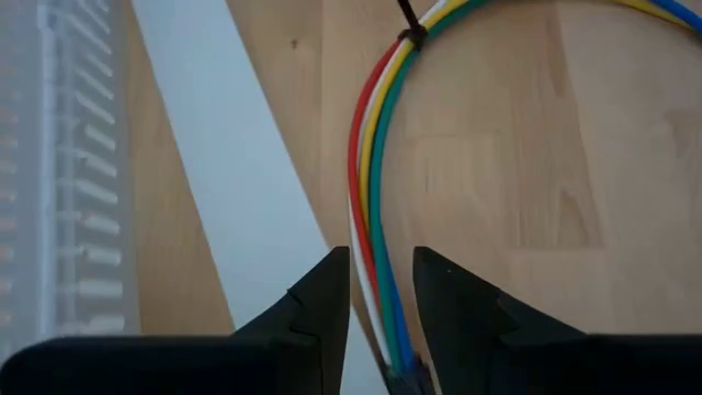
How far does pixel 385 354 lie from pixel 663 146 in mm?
165

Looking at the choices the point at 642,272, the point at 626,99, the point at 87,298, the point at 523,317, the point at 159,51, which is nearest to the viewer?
the point at 523,317

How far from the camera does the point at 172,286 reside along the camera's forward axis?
0.547 ft

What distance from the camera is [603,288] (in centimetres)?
15.4

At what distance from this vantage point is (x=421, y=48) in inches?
7.46

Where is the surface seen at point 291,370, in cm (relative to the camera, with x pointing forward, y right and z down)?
(3.9, -0.7, 1.9)

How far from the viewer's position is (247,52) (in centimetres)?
19.7

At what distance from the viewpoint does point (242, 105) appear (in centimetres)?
18.8

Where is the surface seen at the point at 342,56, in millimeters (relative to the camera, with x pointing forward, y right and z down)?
(193, -6, -78)

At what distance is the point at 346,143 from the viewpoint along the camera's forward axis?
17.9 centimetres

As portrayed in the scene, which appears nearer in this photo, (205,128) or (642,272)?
(642,272)

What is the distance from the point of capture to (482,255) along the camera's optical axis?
161mm

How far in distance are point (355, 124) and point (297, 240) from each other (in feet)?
0.210

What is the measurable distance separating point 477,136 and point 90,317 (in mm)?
182

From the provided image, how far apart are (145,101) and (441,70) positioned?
16.1 centimetres

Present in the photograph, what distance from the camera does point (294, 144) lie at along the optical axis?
7.12 inches

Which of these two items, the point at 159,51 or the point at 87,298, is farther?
the point at 159,51

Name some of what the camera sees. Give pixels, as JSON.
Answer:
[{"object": "wires", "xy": [368, 143]}]
